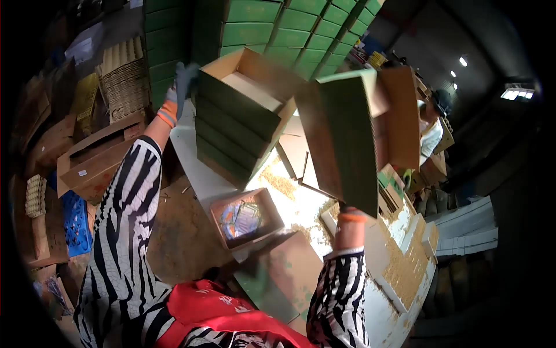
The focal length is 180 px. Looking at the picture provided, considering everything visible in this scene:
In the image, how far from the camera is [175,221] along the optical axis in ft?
3.913

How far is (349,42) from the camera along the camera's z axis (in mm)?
772

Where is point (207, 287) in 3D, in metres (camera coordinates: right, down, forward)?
(-0.203, 0.337, 0.392)

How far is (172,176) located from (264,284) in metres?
1.257

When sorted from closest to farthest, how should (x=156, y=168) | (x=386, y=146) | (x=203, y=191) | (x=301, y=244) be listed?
(x=156, y=168), (x=386, y=146), (x=301, y=244), (x=203, y=191)

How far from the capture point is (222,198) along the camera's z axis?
67.1cm

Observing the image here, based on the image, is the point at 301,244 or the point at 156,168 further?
the point at 301,244

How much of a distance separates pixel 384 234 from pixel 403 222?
43.4 cm

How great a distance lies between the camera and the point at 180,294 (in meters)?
0.200

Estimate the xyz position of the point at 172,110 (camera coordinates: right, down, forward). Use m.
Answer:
(-0.221, -0.121, 0.307)

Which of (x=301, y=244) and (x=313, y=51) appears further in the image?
(x=313, y=51)

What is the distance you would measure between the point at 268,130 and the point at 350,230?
0.288 m

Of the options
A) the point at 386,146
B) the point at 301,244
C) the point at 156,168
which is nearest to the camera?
the point at 156,168

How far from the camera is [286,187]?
812 millimetres

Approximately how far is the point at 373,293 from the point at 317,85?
1053 millimetres

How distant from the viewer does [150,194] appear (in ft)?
0.858

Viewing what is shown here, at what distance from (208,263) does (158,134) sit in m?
1.168

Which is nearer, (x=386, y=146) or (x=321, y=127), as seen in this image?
(x=321, y=127)

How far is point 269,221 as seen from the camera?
68.4 centimetres

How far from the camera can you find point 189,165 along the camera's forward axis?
0.685 meters

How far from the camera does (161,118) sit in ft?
0.984

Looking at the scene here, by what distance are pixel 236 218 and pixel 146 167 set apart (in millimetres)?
440

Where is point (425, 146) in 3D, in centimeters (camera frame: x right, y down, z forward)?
(111.4, -16.7, 100.5)
